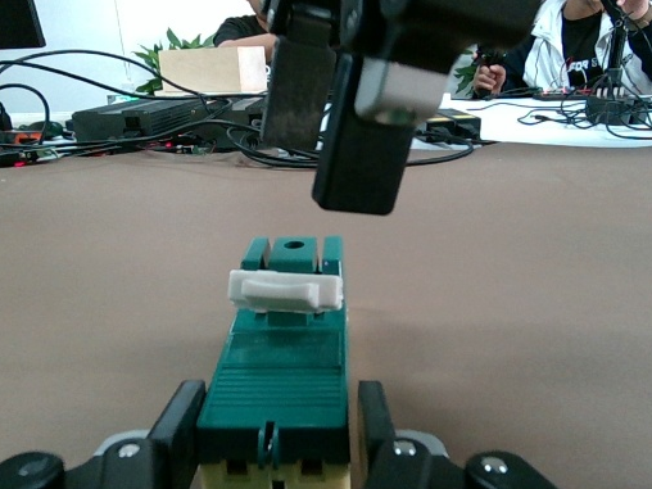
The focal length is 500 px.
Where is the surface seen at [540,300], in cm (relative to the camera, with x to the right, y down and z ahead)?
(11.2, 3.0, 26.0)

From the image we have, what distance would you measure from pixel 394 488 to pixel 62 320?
0.22 metres

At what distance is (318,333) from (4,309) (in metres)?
0.20

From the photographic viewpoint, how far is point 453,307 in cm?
25.8

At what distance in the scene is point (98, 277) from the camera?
12.08 inches

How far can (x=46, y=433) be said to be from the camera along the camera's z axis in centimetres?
18.0

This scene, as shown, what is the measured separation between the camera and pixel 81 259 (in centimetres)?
33.4

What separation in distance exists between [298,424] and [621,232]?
11.99 inches

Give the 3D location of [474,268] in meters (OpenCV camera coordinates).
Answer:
(0.089, 0.015, 0.301)

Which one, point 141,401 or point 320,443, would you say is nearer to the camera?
point 320,443

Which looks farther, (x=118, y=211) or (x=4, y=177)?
(x=4, y=177)

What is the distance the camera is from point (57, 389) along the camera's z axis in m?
0.20

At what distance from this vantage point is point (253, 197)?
1.514 ft

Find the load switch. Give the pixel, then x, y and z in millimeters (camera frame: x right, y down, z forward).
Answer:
[281, 376], at (-14, 42, 157)

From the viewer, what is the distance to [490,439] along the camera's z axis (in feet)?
0.56

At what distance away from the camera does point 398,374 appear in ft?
0.68

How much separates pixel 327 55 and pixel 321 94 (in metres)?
0.01

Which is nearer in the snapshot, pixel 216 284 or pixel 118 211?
pixel 216 284
